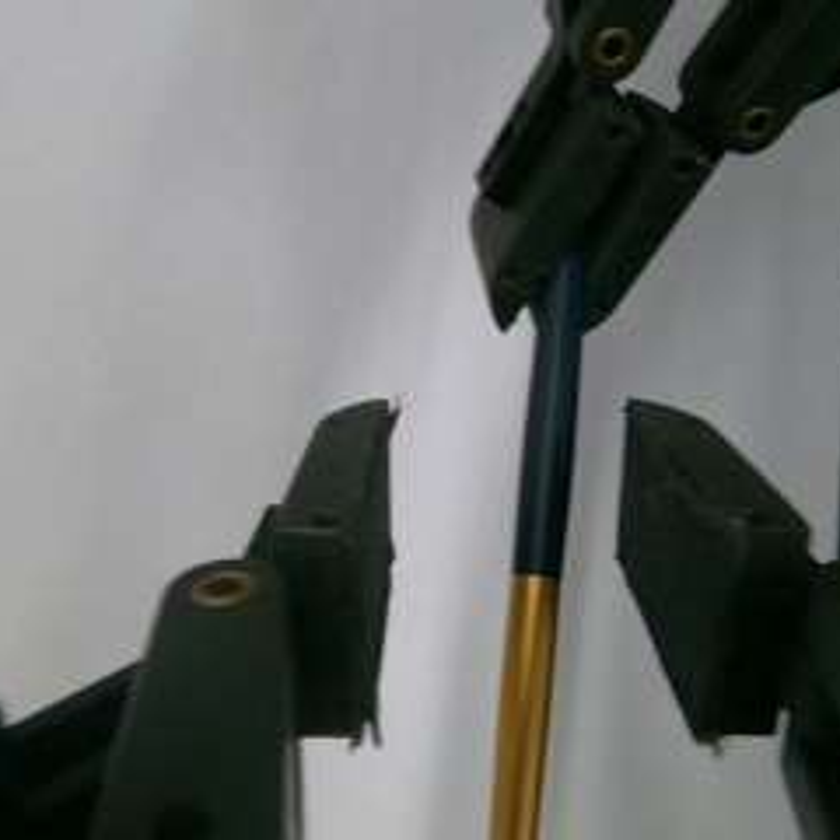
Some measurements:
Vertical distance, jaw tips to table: 0.085 m
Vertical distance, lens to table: 0.197 m
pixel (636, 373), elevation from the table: 0.000 m
